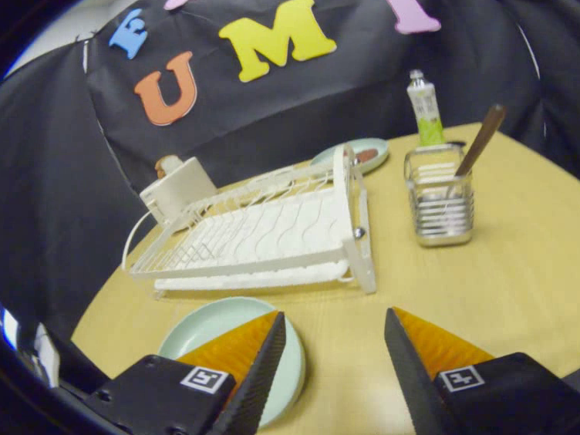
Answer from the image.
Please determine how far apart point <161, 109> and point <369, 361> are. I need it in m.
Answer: 1.070 meters
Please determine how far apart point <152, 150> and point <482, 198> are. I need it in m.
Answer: 1.120 meters
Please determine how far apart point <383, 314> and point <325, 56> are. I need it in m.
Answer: 0.788 meters
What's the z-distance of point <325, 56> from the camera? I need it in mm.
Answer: 609 millimeters
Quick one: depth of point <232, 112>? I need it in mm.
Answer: 779 millimeters
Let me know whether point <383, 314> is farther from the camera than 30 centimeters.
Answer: no
